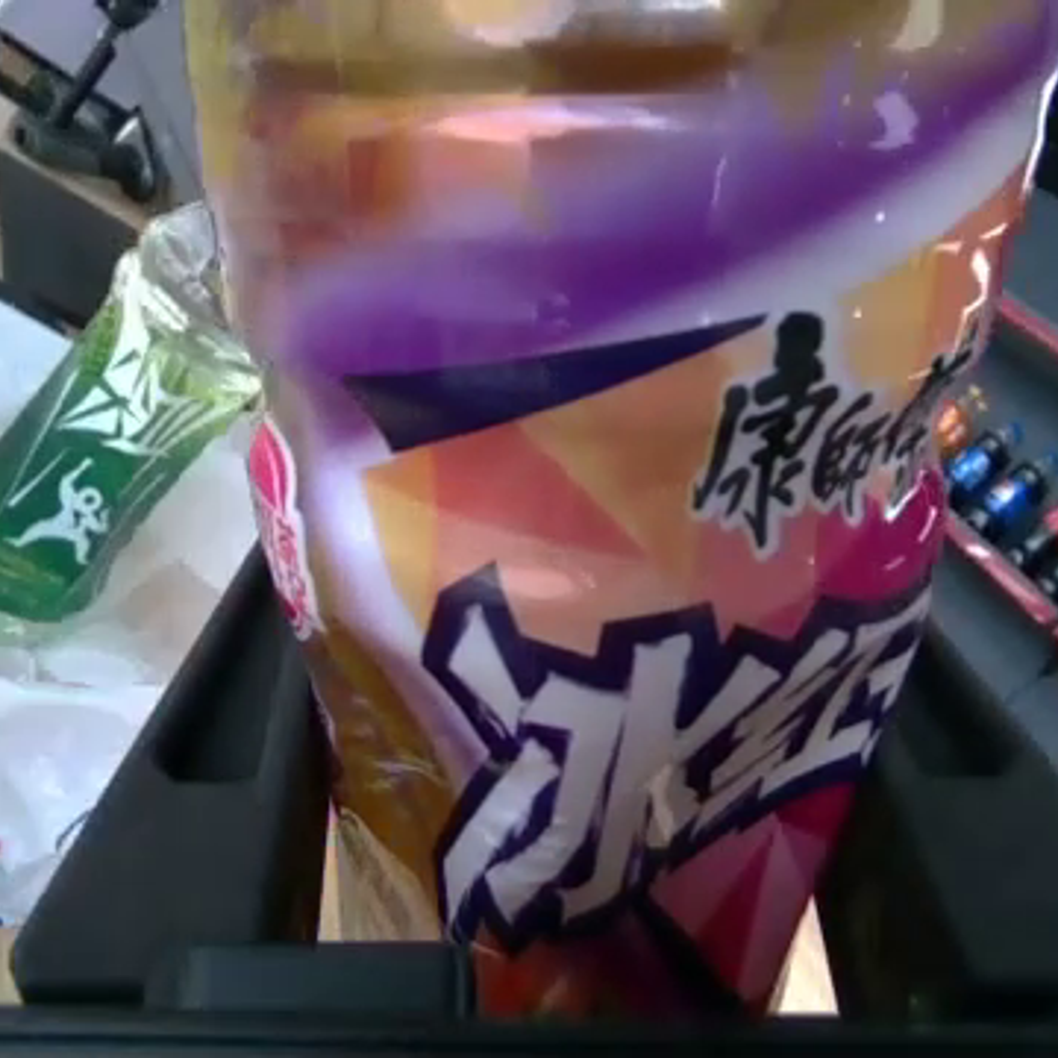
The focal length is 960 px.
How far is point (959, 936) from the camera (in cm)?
6.7
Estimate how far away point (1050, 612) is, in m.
1.573
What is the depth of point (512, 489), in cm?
6.4
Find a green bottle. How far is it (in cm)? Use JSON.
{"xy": [154, 383], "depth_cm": 29.9}
